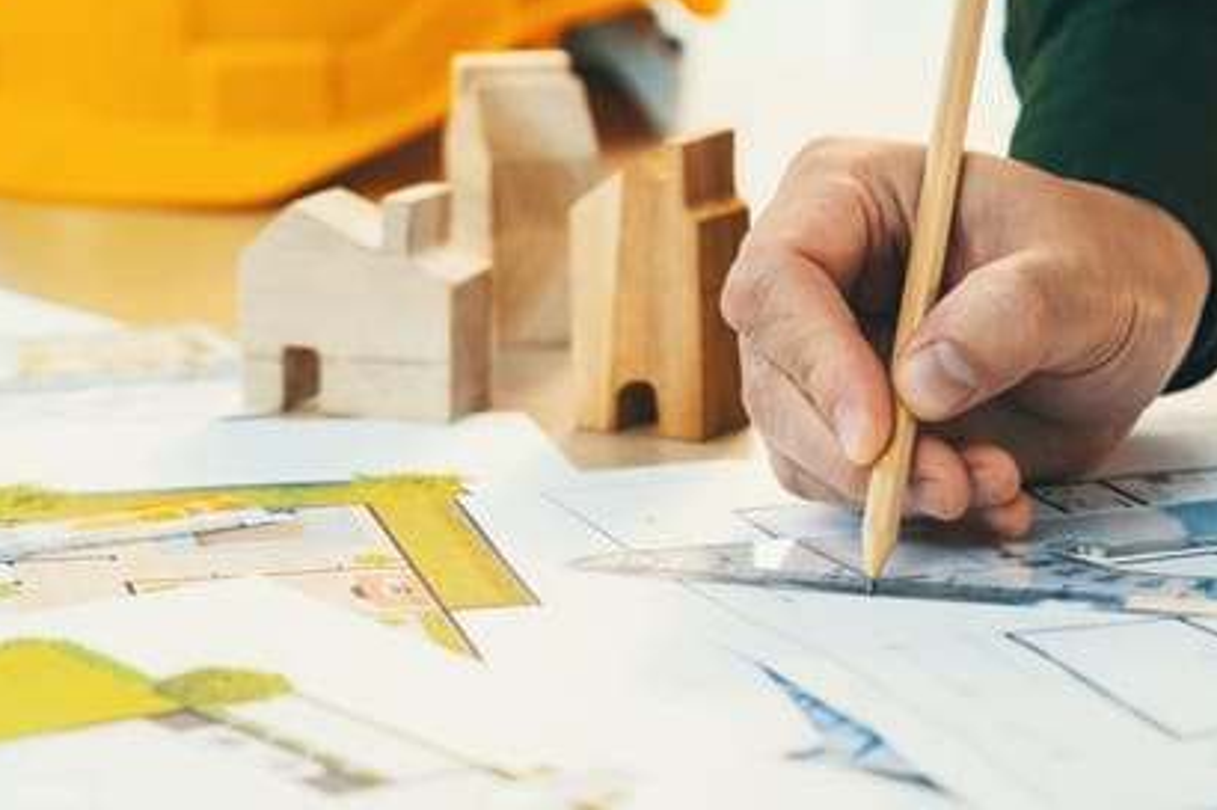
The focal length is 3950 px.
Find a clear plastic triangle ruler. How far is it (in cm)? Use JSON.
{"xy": [1215, 556], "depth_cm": 96.7}
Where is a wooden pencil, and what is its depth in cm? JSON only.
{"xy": [930, 238], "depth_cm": 101.4}
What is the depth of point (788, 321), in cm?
100.4
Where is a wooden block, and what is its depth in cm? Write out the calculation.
Pixel: (657, 292)
Edge pixels: (660, 431), (669, 143)
Span in pixels = sqrt((669 - 660)**2 + (431 - 143)**2) = 288 px
Actual span ~ 8.3 cm
Depth = focal length * actual span / span in pixels = 3950 * 8.3 / 288 = 113.8 cm
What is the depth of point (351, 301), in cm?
115.6
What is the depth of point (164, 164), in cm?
152.7
